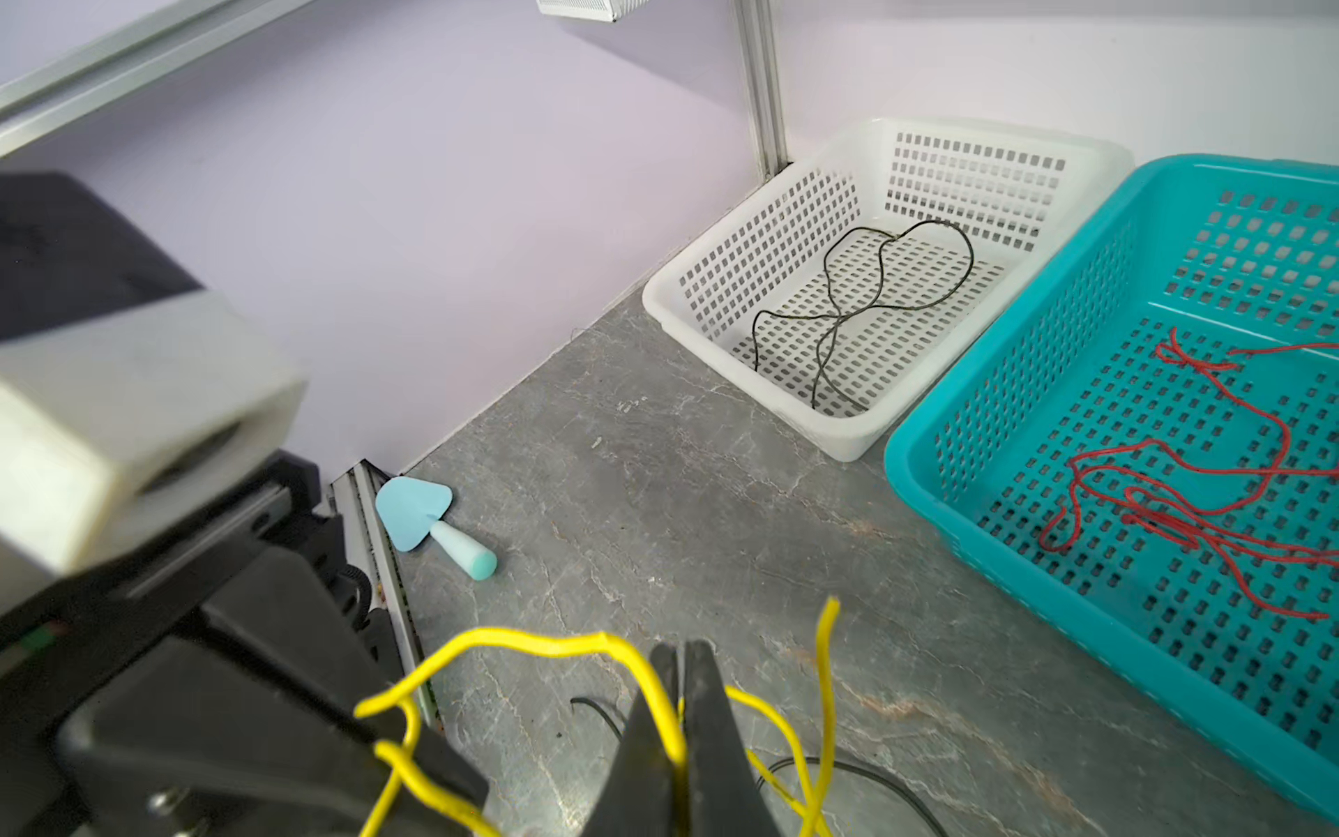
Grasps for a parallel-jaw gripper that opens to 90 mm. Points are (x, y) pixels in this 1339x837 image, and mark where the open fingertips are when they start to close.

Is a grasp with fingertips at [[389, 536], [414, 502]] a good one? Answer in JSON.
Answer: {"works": false, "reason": "finger_hits_object"}

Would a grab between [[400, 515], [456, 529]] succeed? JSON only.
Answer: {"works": false, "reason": "too_narrow"}

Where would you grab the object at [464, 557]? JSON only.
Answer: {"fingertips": [[431, 552], [454, 513]]}

